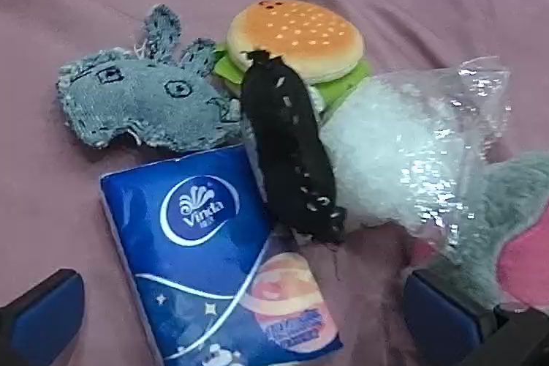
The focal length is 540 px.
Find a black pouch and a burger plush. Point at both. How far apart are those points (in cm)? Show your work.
Black pouch: pixel (288, 156), depth ≈ 13.8 cm
Burger plush: pixel (299, 39), depth ≈ 19.0 cm
Difference across the image ≈ 4.1 cm
Depth difference = 19.0 - 13.8 = 5.2 cm
Distance = √(difference across the image² + depth difference²) = √(4.1² + 5.2²) = 6.6 cm
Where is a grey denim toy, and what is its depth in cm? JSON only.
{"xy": [142, 97], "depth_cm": 17.0}
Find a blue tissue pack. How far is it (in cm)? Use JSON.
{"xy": [218, 266], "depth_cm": 14.4}
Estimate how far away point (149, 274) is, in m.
0.14
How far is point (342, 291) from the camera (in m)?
0.17
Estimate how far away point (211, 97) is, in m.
0.18
